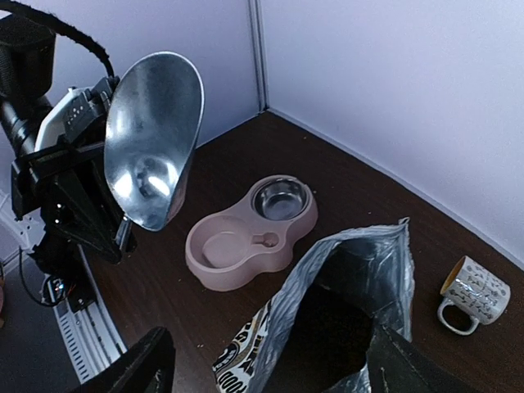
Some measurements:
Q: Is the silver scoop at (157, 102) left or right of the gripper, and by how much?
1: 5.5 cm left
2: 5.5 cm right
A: 1: 5.5 cm left
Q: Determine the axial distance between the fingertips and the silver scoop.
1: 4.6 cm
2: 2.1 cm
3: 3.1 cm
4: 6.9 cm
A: 4: 6.9 cm
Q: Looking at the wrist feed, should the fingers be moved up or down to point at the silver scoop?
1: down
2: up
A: 2: up
